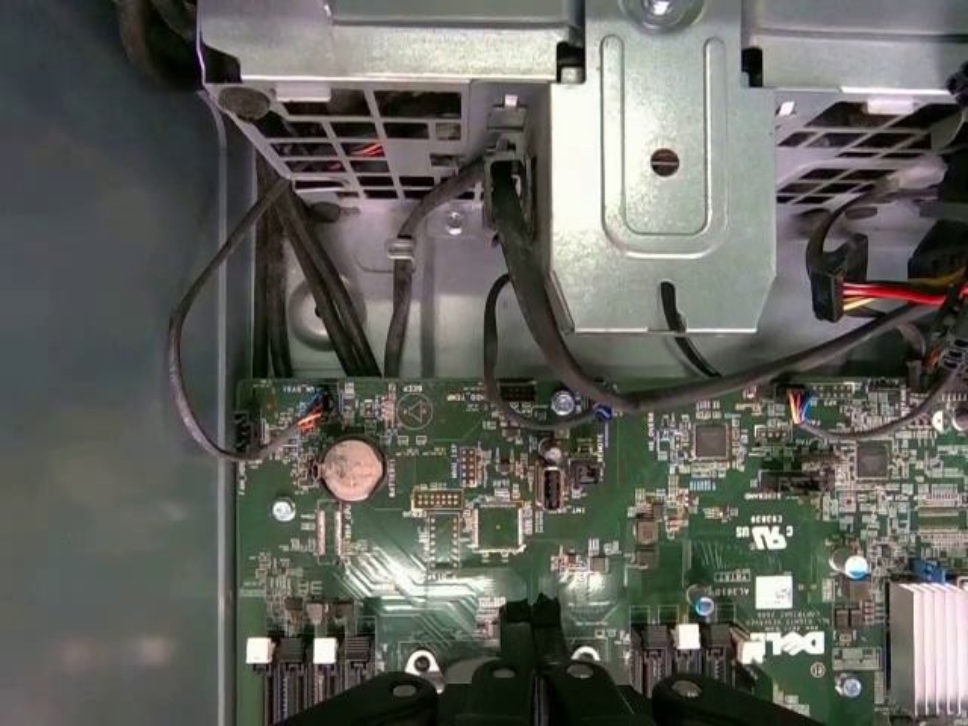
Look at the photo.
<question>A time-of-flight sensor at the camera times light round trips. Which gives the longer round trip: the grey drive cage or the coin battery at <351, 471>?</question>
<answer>the coin battery</answer>
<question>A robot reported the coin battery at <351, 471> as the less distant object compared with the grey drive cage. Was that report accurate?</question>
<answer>no</answer>
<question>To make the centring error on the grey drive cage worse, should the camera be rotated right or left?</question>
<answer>left</answer>
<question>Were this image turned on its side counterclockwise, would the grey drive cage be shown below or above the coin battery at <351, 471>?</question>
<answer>above</answer>
